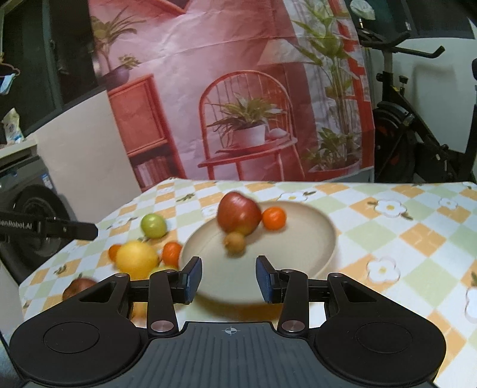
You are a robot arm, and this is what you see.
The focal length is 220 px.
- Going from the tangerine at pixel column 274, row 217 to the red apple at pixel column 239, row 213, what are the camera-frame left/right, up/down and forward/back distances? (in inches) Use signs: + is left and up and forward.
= [1.9, 0.2, -0.5]
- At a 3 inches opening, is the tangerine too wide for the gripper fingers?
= No.
